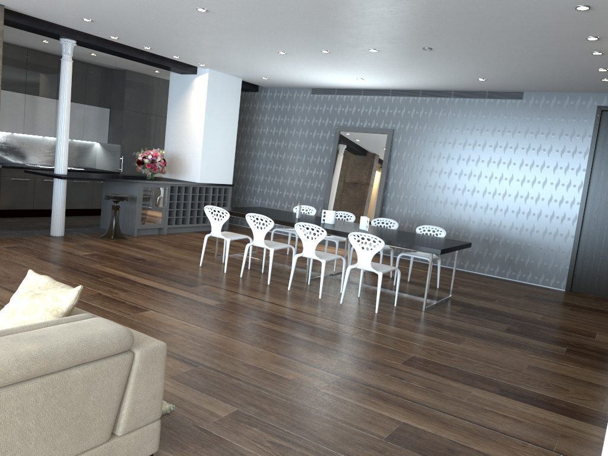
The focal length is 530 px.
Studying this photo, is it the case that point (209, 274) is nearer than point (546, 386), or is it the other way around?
point (546, 386)

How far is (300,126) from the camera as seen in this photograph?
10.6 m

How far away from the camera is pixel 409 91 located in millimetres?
9329

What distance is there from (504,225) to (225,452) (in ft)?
23.1

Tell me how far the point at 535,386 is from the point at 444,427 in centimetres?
122

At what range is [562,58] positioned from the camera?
6013 millimetres

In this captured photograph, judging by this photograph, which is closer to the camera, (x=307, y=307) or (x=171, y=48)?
(x=307, y=307)

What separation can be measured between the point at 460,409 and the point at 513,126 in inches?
242

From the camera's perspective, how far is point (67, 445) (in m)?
2.07

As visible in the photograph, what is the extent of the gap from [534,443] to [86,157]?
10.3 metres

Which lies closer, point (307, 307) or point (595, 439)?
point (595, 439)

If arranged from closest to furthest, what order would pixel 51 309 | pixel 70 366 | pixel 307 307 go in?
pixel 70 366
pixel 51 309
pixel 307 307

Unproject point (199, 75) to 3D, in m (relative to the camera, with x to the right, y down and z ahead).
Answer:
(-1.90, -2.78, 9.59)

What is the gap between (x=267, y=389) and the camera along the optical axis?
343cm

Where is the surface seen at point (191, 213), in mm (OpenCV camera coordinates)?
(-2118, -274, 9913)

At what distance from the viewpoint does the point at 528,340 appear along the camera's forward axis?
521 centimetres

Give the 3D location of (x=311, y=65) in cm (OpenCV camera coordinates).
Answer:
(11, -249, 806)

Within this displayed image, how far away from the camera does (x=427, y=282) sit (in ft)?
19.3

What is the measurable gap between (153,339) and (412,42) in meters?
4.86

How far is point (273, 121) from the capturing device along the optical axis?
36.0ft

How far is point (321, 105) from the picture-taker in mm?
10320

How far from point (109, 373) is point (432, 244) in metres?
4.53

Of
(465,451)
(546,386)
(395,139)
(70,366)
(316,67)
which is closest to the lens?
(70,366)
